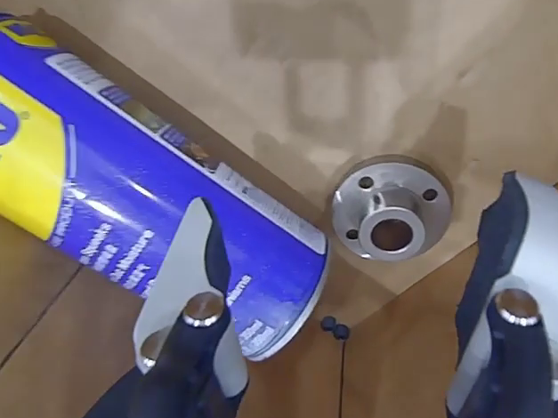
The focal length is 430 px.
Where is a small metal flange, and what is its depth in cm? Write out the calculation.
Position in the image: (392, 216)
Opposite edges: (329, 209), (452, 209)
Apparent size = 452 - 329 = 123 px
Actual size ≈ 5.6 cm
Distance from the camera = focal length × actual size / apparent size = 430 × 5.6 / 123 = 19.6 cm
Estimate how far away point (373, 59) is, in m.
0.164
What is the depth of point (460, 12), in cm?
15.3
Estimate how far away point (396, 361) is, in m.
0.208
